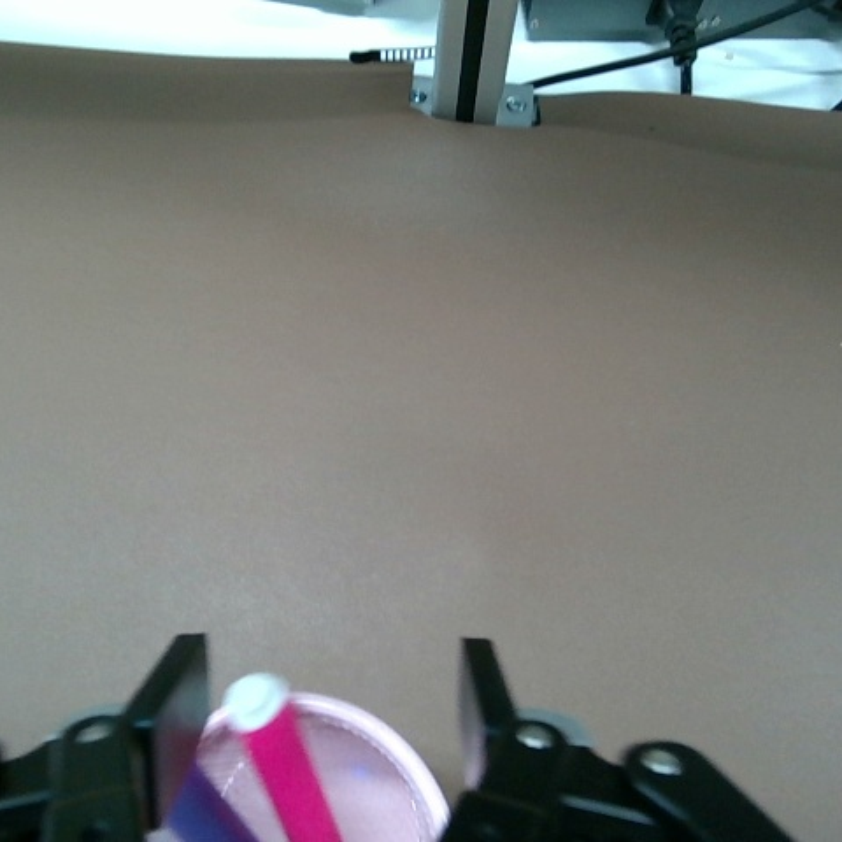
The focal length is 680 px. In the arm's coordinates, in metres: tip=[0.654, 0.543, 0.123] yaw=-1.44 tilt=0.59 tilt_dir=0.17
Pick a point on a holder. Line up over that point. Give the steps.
Holder: pixel (388, 763)
Where the gripper would land: (365, 711)
Offset right in the picture ≈ 0.011 m
Offset up in the picture ≈ -0.020 m
Picture right, in the arm's axes = (cos(yaw), sin(yaw)) = (cos(-1.44), sin(-1.44)) = (0.130, -0.991)
Picture up, in the arm's axes = (-sin(yaw), cos(yaw)) = (0.991, 0.130)
Move = offset right * picture right + offset up * picture up = 0.011 * (0.130, -0.991) + (-0.020) * (0.991, 0.130) = (-0.018, -0.014) m
New position = tip + move = (0.654, 0.543) + (-0.018, -0.014) = (0.636, 0.529) m
Length of the move = sqrt((-0.018)^2 + (-0.014)^2) = 0.023 m
Lined up before the move (within 0.02 m)? 0.023 >= 0.02, so no
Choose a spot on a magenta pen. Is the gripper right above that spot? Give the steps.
Magenta pen: pixel (290, 772)
Where the gripper would land: (365, 711)
Offset right in the picture ≈ -0.014 m
Offset up in the picture ≈ -0.021 m
Picture right, in the arm's axes = (cos(yaw), sin(yaw)) = (cos(-1.44), sin(-1.44)) = (0.130, -0.991)
Picture up, in the arm's axes = (-sin(yaw), cos(yaw)) = (0.991, 0.130)
Move = offset right * picture right + offset up * picture up = -0.014 * (0.130, -0.991) + (-0.021) * (0.991, 0.130) = (-0.023, 0.011) m
New position = tip + move = (0.654, 0.543) + (-0.023, 0.011) = (0.631, 0.554) m
Length of the move = sqrt((-0.023)^2 + 0.011^2) = 0.025 m
Lined up (within 0.02 m)? 0.025 >= 0.02, so no
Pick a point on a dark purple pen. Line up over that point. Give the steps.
Dark purple pen: pixel (207, 811)
Where the gripper would land: (365, 711)
Offset right in the picture ≈ -0.039 m
Offset up in the picture ≈ -0.031 m
Picture right, in the arm's axes = (cos(yaw), sin(yaw)) = (cos(-1.44), sin(-1.44)) = (0.130, -0.991)
Picture up, in the arm's axes = (-sin(yaw), cos(yaw)) = (0.991, 0.130)
Move = offset right * picture right + offset up * picture up = -0.039 * (0.130, -0.991) + (-0.031) * (0.991, 0.130) = (-0.036, 0.035) m
New position = tip + move = (0.654, 0.543) + (-0.036, 0.035) = (0.618, 0.578) m
Length of the move = sqrt((-0.036)^2 + 0.035^2) = 0.050 m
Lined up before the move (within 0.02 m)? 0.050 >= 0.02, so no
